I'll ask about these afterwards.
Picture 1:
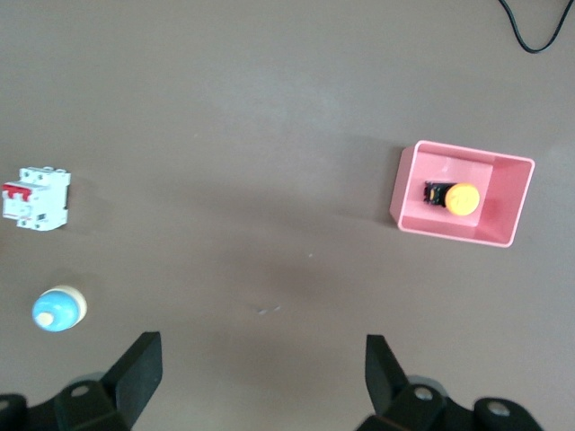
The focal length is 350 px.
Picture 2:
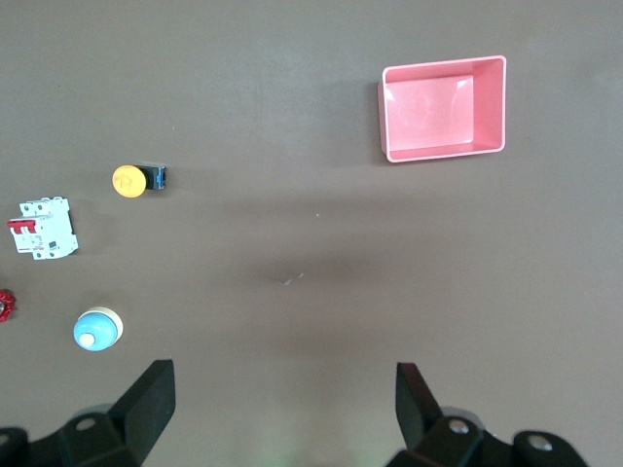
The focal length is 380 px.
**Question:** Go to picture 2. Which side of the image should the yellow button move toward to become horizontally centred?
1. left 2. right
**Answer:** 2.

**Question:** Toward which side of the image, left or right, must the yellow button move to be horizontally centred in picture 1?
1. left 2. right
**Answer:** 1.

